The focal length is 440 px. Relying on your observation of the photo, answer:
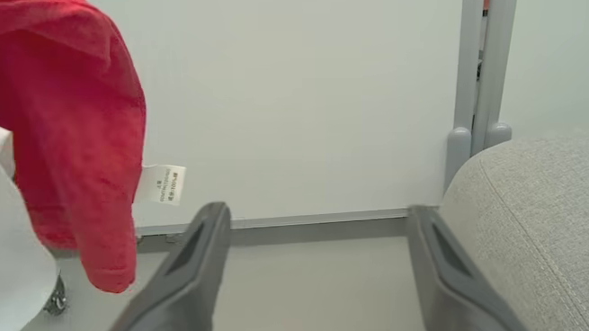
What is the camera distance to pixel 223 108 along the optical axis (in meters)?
0.745

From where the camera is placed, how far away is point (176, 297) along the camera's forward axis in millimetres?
82

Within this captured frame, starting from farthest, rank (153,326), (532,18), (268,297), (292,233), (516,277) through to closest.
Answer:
(292,233) > (268,297) > (532,18) > (516,277) > (153,326)

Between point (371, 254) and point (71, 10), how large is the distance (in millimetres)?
739

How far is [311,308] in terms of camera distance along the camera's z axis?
729 millimetres

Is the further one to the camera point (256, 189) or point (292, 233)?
point (292, 233)

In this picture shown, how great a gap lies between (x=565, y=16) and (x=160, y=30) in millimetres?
615

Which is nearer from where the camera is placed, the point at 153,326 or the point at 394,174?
the point at 153,326

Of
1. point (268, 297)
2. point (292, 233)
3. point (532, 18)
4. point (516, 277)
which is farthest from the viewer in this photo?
point (292, 233)

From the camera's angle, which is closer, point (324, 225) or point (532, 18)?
point (532, 18)

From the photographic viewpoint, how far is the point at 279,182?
2.649 ft

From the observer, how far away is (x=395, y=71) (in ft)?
2.316

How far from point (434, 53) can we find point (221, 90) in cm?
34.4

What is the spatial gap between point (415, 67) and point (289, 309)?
44.7cm

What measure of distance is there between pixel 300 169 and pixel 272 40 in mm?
231

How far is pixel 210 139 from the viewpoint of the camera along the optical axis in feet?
2.532

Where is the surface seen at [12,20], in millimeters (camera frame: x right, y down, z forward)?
(-103, -53, 162)

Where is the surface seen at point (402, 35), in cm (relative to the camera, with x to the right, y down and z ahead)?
(16.6, -19.9, 68.1)

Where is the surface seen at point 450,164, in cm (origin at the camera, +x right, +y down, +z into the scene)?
(27.3, -0.2, 76.5)

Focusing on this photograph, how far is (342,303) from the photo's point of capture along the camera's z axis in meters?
0.732

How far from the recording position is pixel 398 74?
70.7 centimetres

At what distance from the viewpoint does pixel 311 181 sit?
0.803m

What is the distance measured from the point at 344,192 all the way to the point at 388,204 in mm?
88
